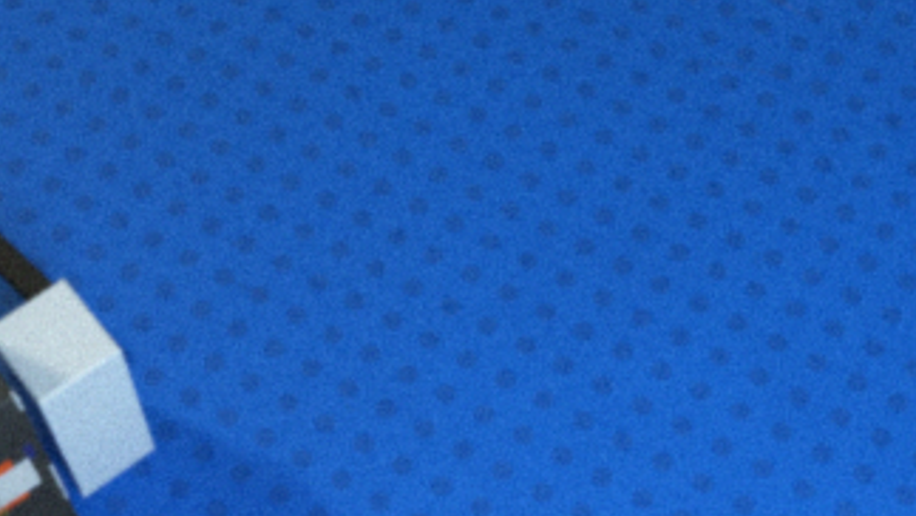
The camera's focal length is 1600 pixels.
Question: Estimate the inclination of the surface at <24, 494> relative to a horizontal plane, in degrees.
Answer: 90

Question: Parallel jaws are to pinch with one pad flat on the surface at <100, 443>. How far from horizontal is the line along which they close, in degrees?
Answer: 0

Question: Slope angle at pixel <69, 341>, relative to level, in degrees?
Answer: 0

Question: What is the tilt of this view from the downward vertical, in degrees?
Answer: 28

